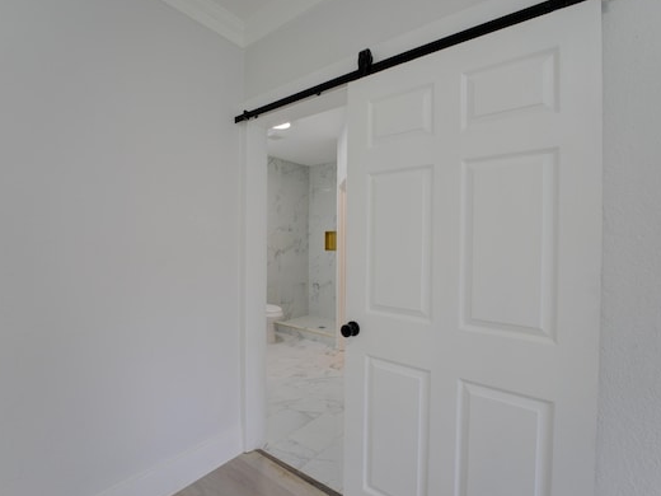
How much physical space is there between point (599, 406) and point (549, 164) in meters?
0.75

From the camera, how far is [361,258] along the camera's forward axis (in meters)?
1.37

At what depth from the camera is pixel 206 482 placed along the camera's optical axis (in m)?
1.78

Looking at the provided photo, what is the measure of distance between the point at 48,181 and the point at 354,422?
1.65 meters

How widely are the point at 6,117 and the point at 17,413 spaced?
3.75ft

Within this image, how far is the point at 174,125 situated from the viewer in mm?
1690

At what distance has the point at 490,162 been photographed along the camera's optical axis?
1.05 metres

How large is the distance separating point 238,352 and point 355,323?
3.38 feet

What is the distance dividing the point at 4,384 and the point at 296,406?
185 cm

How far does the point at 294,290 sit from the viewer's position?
5242mm

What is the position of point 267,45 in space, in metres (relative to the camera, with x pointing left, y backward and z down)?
(0.37, -1.85, -1.21)

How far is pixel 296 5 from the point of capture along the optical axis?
1644 millimetres

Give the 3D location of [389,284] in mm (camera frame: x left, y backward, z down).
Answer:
(-248, -1292, 149)

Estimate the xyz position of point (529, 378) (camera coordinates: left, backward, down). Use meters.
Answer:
(-0.64, -0.99, 0.42)

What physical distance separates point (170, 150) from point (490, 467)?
1985 millimetres

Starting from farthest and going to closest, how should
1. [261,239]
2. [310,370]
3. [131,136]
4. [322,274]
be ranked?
[322,274] → [310,370] → [261,239] → [131,136]

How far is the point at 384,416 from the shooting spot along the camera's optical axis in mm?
1322

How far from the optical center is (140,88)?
156 centimetres

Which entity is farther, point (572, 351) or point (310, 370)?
point (310, 370)

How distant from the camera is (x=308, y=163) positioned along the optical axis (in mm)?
5217

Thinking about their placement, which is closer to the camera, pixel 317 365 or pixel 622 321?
pixel 622 321

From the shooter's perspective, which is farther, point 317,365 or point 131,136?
point 317,365

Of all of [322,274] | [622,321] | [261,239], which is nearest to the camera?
[622,321]
